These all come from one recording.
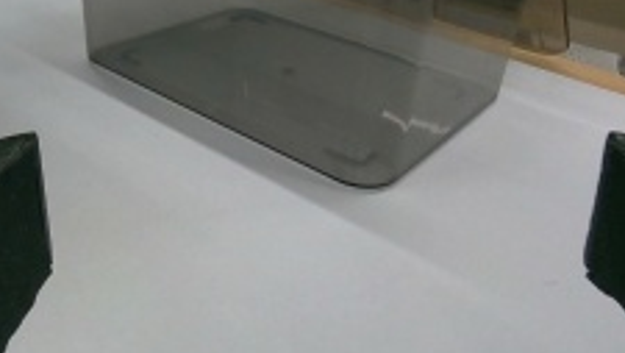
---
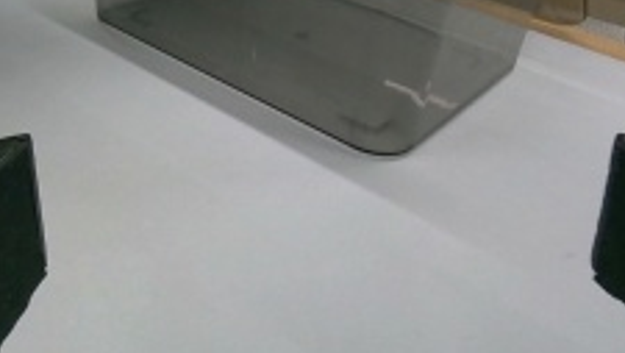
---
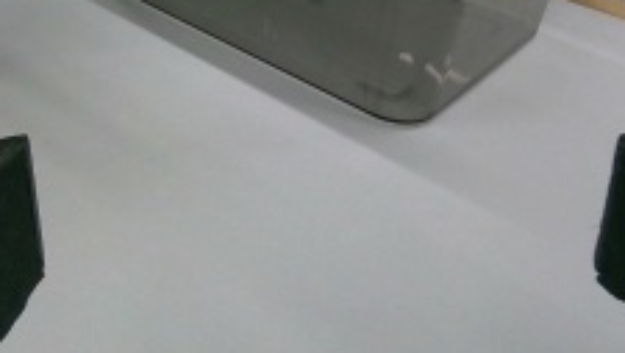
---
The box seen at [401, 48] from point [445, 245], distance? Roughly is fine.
Approx. 0.08 m
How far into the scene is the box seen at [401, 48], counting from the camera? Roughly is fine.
Approx. 0.25 m
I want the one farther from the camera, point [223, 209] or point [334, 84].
Point [334, 84]
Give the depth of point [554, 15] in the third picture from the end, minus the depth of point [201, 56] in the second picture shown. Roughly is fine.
0.12 m
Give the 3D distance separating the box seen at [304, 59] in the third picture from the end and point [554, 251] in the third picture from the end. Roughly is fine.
Approx. 0.13 m
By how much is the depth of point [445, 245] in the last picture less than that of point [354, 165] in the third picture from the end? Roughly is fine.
0.06 m
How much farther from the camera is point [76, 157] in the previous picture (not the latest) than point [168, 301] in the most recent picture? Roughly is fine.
0.07 m
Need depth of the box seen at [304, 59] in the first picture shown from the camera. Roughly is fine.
Approx. 0.27 m
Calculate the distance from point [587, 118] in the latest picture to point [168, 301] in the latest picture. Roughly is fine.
Approx. 0.22 m
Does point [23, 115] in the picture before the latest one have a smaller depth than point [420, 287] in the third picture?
No
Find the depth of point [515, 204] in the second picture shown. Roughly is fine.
Approx. 0.27 m
